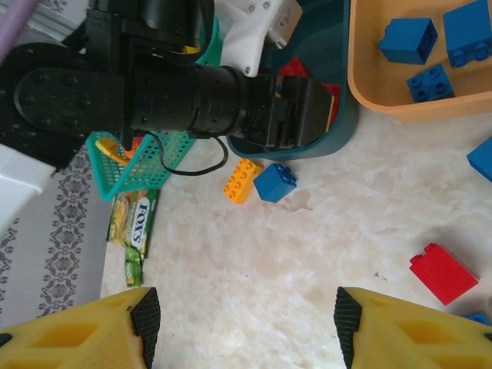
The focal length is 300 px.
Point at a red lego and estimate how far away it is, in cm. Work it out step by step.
Pixel: (443, 274)
Edge pixels: (427, 286), (456, 259)
Apparent span = √((456 − 427)² + (286 − 259)²) = 40 px
Actual span ≈ 3.2 cm
Distance = focal length × actual span / apparent span = 300 × 3.2 / 40 = 24.0 cm
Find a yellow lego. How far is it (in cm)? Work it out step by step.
Pixel: (238, 188)
Edge pixels: (231, 200), (252, 163)
Apparent span = √((252 − 231)² + (200 − 163)²) = 43 px
Actual span ≈ 6.1 cm
Distance = focal length × actual span / apparent span = 300 × 6.1 / 43 = 42.6 cm
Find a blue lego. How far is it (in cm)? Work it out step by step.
Pixel: (410, 38)
Edge pixels: (380, 41), (435, 41)
Apparent span = 435 − 380 = 55 px
Actual span ≈ 5.2 cm
Distance = focal length × actual span / apparent span = 300 × 5.2 / 55 = 28.4 cm
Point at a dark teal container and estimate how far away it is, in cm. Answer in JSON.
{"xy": [318, 41], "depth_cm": 40.2}
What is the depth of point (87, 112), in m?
0.174
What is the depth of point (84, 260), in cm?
71.9
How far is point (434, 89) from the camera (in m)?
0.280
